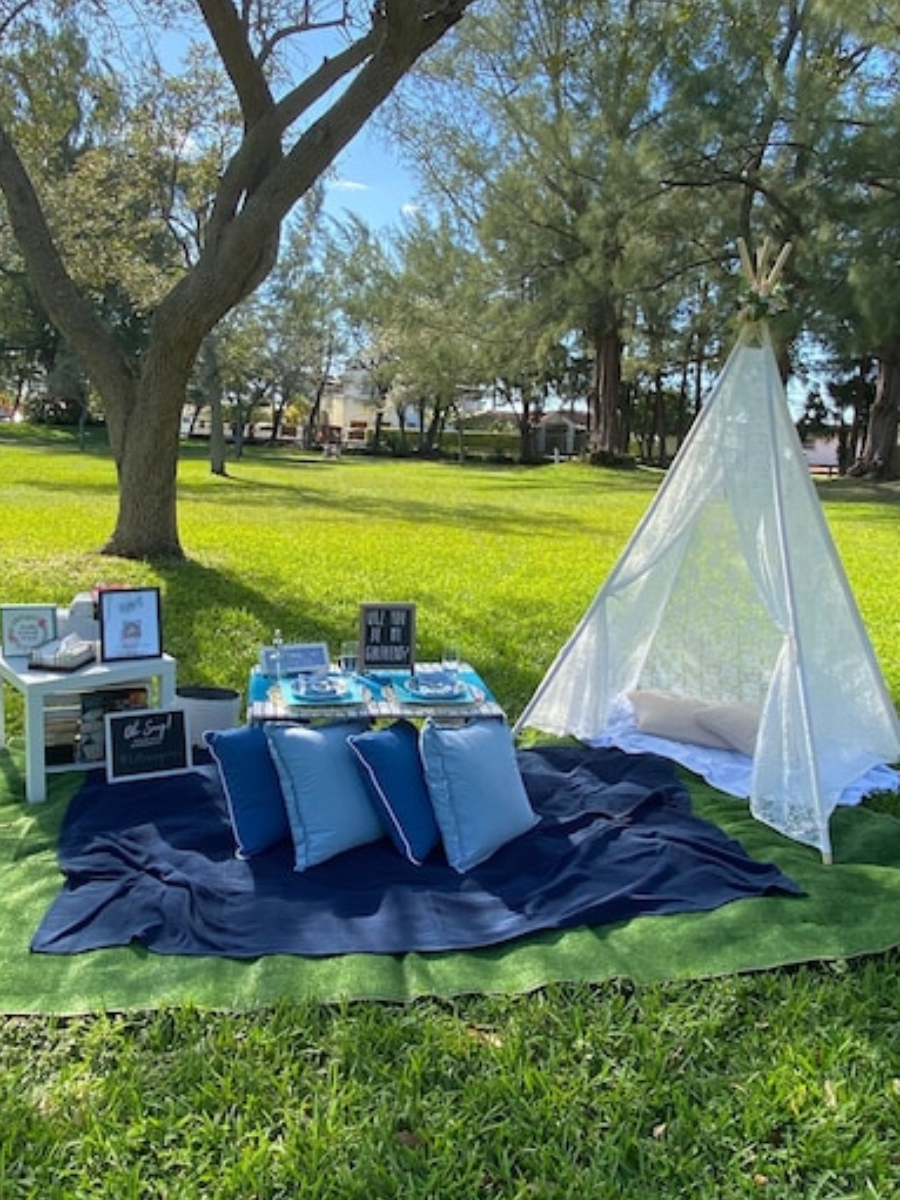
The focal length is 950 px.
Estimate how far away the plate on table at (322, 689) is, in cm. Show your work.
Edge pixels: (292, 690), (351, 689)
Actual size ≈ 22.5 cm
Size in the image = √((351 - 292)² + (690 - 689)²) = 59 px
Distance from the camera = focal length × actual size / size in the image = 950 × 22.5 / 59 = 362.3 cm
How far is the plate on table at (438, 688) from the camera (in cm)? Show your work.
Edge pixels: (402, 687), (465, 687)
Actual size ≈ 24.5 cm
Size in the image = 465 - 402 = 63 px
Distance from the camera = focal length × actual size / size in the image = 950 × 24.5 / 63 = 369.4 cm
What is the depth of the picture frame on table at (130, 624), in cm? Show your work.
Edge pixels: (130, 588), (130, 660)
Actual size ≈ 28.8 cm
Size in the image = 660 - 588 = 72 px
Distance from the camera = focal length × actual size / size in the image = 950 × 28.8 / 72 = 380.0 cm
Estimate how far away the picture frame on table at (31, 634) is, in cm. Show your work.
Edge pixels: (0, 630), (57, 630)
Actual size ≈ 23.2 cm
Size in the image = 57 - 0 = 57 px
Distance from the camera = focal length × actual size / size in the image = 950 × 23.2 / 57 = 386.7 cm
